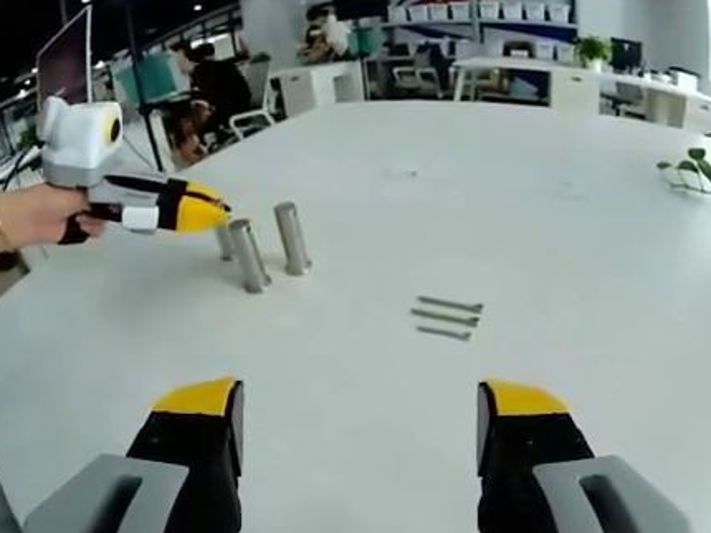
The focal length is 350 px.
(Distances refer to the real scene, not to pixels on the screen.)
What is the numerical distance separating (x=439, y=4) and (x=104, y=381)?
5.734m

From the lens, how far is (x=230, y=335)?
0.264 metres

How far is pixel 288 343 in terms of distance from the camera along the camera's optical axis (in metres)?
0.253

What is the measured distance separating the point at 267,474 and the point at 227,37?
6.403 meters

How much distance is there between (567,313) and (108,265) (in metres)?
0.502

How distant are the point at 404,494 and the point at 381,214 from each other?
0.306 m

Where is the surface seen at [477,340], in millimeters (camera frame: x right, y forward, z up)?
(86, 235, -53)

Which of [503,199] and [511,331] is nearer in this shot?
[511,331]

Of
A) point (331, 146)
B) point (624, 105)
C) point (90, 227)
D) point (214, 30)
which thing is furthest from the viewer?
point (214, 30)

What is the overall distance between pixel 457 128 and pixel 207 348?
2.144 feet

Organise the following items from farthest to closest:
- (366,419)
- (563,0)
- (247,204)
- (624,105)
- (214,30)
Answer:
(214,30) → (563,0) → (624,105) → (247,204) → (366,419)

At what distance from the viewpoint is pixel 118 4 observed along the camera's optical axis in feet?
3.732

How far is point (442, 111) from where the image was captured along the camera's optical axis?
2.739ft

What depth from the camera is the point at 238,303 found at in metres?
0.296

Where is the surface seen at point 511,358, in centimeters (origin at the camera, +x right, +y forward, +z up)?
(10.5, 21.6, -6.4)

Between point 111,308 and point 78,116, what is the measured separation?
195mm

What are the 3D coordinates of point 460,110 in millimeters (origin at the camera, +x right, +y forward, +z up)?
(284, 836, 408)

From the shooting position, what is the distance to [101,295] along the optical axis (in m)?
0.318

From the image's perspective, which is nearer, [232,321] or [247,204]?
[232,321]

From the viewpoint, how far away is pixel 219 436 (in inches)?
2.98

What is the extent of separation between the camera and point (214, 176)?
59.3 cm

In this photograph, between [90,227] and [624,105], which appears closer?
[90,227]

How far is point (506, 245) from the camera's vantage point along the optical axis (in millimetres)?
322
